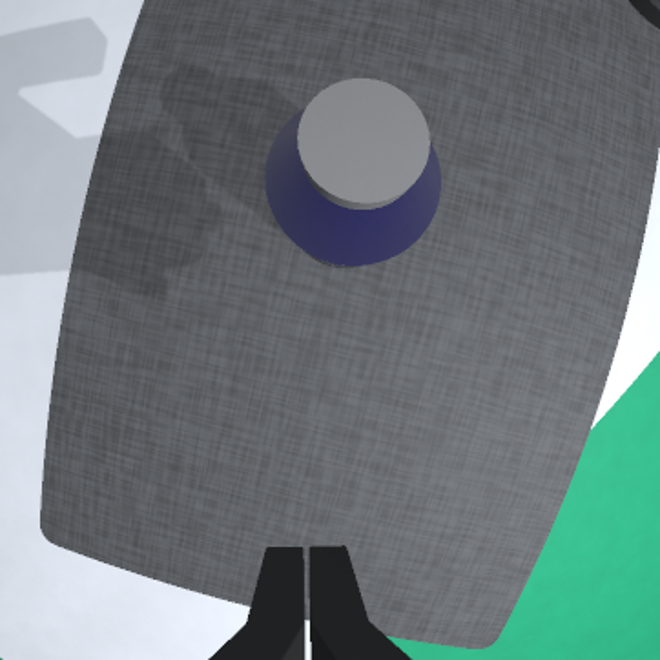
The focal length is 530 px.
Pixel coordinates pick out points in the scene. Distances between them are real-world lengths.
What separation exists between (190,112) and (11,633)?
0.41 meters

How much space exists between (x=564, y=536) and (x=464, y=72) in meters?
0.99

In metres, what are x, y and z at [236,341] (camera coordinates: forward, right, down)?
(0.290, -0.052, 0.006)

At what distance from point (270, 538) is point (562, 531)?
89.3cm

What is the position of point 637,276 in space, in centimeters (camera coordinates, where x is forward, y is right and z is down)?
(28.9, 18.9, -3.6)

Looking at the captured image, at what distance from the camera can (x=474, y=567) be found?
1.004 ft

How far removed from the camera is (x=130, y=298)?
11.29 inches

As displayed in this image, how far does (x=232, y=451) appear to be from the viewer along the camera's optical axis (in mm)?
297

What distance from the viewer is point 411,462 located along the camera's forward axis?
0.30m

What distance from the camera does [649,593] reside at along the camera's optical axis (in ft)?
3.26

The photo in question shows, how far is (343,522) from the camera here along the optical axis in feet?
0.99

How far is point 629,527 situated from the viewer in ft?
3.19

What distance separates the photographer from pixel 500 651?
100.4cm
